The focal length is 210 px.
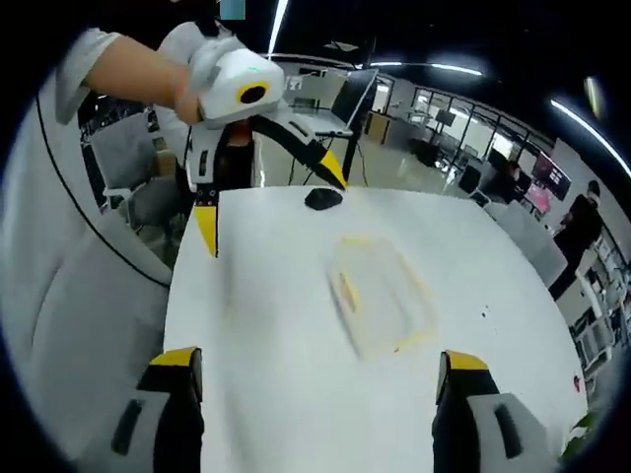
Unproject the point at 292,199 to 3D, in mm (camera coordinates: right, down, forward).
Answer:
(-64, -134, 522)

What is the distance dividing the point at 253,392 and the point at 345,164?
0.86 meters

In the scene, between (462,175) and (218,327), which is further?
(462,175)

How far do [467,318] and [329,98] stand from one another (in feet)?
19.09

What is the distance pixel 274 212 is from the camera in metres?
0.47

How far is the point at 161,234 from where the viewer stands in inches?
45.24

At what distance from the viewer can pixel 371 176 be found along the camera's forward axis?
2583mm

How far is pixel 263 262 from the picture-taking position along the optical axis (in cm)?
36.0

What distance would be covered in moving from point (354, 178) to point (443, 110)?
3231 millimetres

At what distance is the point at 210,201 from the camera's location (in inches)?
6.74

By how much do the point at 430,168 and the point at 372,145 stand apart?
135.5 cm

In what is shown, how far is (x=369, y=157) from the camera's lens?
10.602ft

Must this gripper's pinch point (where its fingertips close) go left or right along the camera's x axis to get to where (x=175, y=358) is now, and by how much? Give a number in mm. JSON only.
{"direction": "left", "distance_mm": 83}

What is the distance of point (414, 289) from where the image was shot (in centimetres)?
35.9

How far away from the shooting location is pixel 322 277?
356mm

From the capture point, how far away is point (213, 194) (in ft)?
0.56

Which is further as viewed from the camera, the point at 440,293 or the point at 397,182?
the point at 397,182

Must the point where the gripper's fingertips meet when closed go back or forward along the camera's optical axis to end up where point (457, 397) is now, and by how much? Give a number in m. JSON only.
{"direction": "back", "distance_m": 0.076}

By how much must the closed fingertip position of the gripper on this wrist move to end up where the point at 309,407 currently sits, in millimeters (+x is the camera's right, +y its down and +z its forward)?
(-21, 138, 76)

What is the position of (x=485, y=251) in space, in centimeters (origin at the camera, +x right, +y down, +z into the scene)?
(54.2, 0.1, 50.6)

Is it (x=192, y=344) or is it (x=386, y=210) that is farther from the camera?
(x=386, y=210)

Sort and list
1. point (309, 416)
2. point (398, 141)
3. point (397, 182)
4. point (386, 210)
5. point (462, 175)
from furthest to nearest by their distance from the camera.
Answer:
point (398, 141), point (462, 175), point (397, 182), point (386, 210), point (309, 416)

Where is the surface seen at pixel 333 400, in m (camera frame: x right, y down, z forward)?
(0.021, 0.189, 0.213)

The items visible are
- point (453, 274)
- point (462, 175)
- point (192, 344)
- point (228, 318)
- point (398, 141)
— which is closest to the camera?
point (192, 344)

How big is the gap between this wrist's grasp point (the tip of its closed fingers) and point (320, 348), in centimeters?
15.9

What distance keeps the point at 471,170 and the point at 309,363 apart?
428.5 centimetres

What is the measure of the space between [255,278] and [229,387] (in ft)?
0.60
